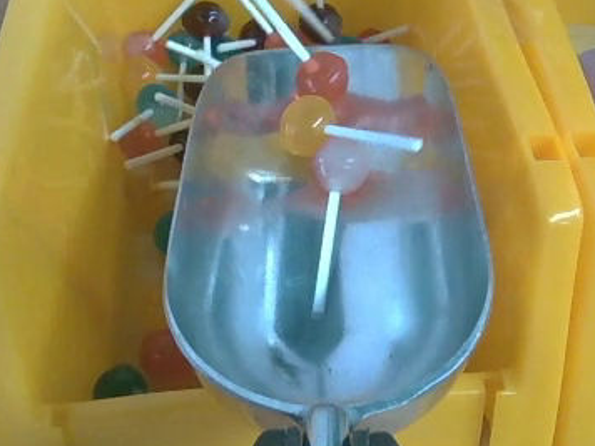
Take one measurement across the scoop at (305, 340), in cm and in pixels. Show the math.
True span ≈ 4.8 cm
Edge pixels: (177, 340), (475, 340)
Span in the image = 475 - 177 = 298 px
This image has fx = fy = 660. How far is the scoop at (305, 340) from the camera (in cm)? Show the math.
Distance from the camera = focal length * true span / span in the image = 660 * 4.8 / 298 = 10.6 cm
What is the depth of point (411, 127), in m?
0.135
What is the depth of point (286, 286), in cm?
11.7
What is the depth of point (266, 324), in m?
0.113
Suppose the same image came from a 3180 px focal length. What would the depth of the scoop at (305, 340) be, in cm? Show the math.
Distance from the camera = focal length * true span / span in the image = 3180 * 4.8 / 298 = 51.2 cm
